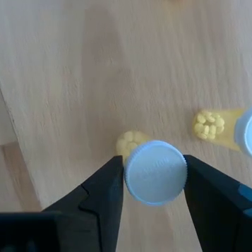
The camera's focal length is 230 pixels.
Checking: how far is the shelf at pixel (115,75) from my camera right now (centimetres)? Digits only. 15.0
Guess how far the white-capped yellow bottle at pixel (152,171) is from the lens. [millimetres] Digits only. 95
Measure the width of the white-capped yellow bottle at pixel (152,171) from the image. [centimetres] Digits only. 2.8
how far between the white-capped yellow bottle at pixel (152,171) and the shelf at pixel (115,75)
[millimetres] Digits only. 79
